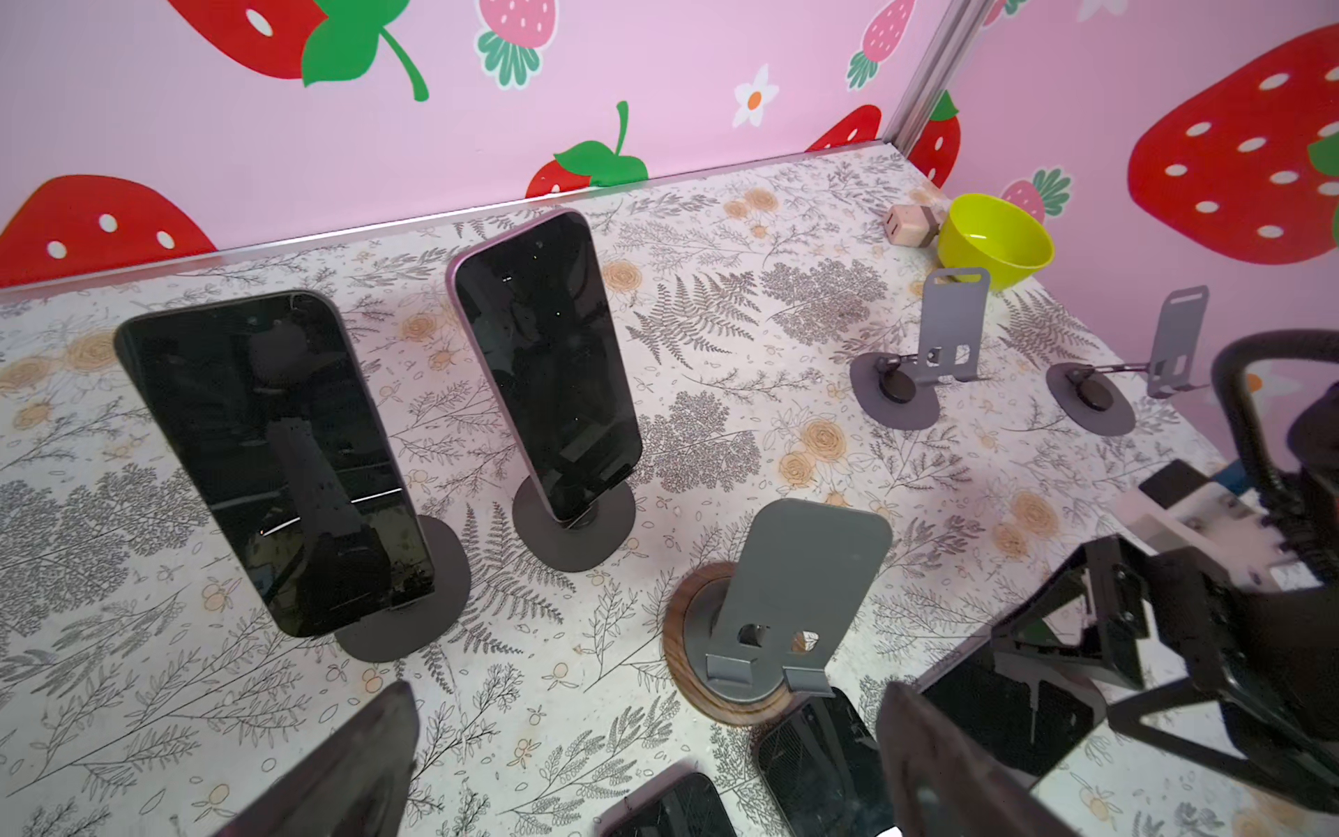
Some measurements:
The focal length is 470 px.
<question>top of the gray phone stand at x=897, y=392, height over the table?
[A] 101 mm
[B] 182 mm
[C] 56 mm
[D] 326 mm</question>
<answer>A</answer>
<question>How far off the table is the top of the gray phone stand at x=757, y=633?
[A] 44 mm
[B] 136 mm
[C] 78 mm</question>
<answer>B</answer>
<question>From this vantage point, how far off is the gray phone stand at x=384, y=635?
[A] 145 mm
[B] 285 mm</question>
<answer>B</answer>
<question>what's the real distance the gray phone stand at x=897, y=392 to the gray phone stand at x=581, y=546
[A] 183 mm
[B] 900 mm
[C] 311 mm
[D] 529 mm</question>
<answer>C</answer>
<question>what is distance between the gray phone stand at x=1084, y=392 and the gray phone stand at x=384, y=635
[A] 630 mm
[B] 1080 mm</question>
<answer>A</answer>
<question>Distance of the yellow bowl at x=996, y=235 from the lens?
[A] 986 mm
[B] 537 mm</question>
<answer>B</answer>
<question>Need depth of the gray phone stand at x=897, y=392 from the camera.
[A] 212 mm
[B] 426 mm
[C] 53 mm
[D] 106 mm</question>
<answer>B</answer>
